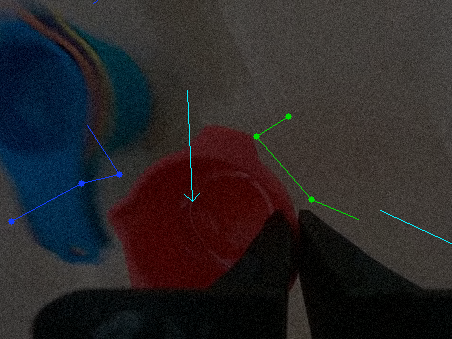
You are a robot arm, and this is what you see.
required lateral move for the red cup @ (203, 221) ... left
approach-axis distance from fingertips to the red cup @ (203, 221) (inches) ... 0.6
